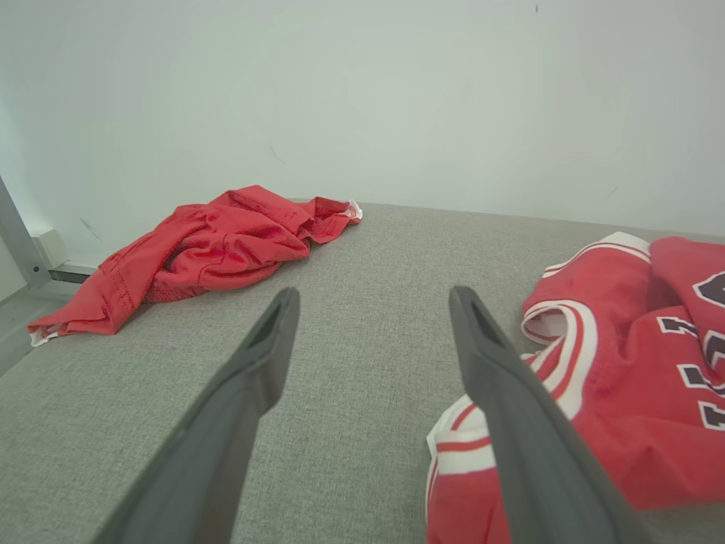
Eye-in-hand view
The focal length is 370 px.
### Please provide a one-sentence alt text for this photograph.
Two crumpled pieces of red fabric lie on a grey surface in front of a robot gripper.

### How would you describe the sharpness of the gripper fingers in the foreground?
Blurry and out of focus

### When you look at this photo, can you tell me which of the two, the surface at 369,140 or the garment seen at 701,363, is positioned farther away from the camera that took it?
The surface at 369,140.

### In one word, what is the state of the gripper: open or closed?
Open

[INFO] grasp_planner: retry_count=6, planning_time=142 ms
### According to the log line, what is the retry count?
6 retries

### Determine whether the surface at 202,227 is positioned at a distance of less than 8.9 inches from the camera. Reply YES or NO.
NO.

### Say how far the surface at 497,129 is from the surface at 593,168. No need to be exact. Write numbers in words.
Seven inches.

